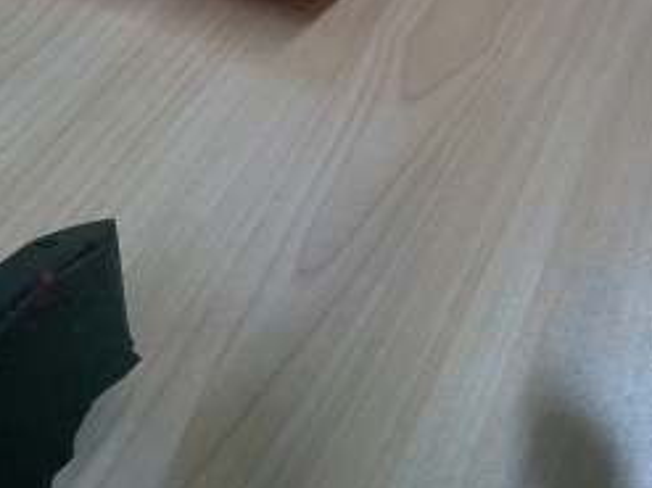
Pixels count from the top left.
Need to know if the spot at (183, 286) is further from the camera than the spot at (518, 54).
no
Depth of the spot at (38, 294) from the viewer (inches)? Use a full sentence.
The image puts the spot at (38, 294) at a depth of 2.7 inches.
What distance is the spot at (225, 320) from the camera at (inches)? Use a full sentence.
The range from the camera to the spot at (225, 320) is 4.9 inches.
